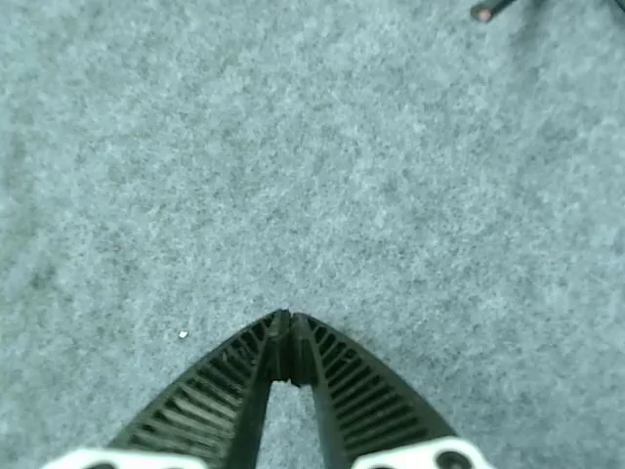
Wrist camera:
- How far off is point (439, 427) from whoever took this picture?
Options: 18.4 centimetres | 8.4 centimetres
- 8.4 centimetres
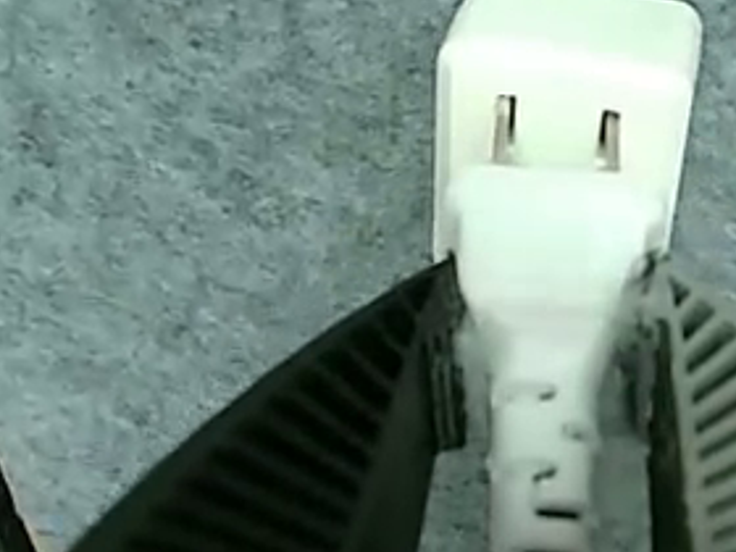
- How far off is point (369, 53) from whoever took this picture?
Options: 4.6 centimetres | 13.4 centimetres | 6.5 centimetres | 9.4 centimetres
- 13.4 centimetres
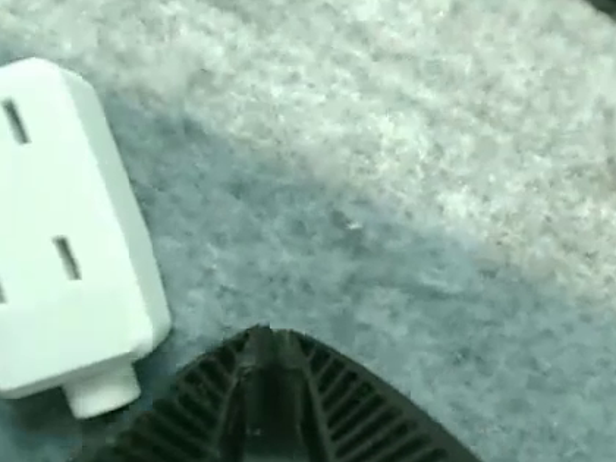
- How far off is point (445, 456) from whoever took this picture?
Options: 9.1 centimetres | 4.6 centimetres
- 9.1 centimetres
